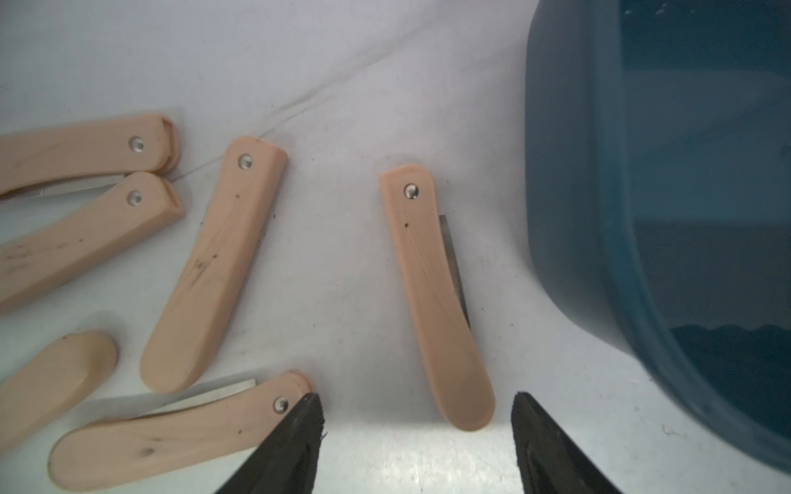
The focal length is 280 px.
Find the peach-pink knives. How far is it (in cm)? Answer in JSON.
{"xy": [215, 256], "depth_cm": 10.2}
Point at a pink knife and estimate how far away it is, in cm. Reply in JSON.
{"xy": [431, 299], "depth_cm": 10.2}
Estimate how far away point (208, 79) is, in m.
0.114
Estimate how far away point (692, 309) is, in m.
0.111
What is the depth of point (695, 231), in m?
0.112
